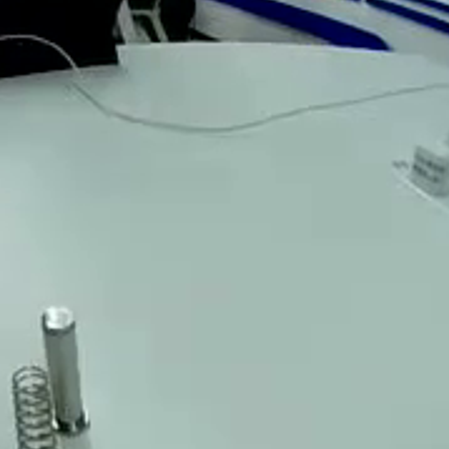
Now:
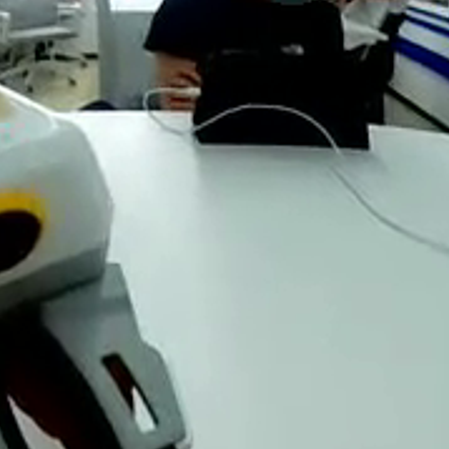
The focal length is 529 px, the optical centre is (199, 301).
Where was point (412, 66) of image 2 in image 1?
[216, 6]
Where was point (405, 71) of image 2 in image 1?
[208, 12]
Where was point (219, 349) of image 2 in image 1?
out of view
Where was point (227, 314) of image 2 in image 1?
out of view
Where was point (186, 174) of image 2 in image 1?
out of view
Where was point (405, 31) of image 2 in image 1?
out of view
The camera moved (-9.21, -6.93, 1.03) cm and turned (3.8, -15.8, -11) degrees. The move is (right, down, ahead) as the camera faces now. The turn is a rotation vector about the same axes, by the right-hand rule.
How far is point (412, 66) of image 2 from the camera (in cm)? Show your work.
In image 1: (216, 6)
Lens distortion: too large to triangulate
Depth ≈ 375.8 cm
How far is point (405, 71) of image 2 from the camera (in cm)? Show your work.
In image 1: (208, 12)
Lens distortion: too large to triangulate
Depth ≈ 387.3 cm
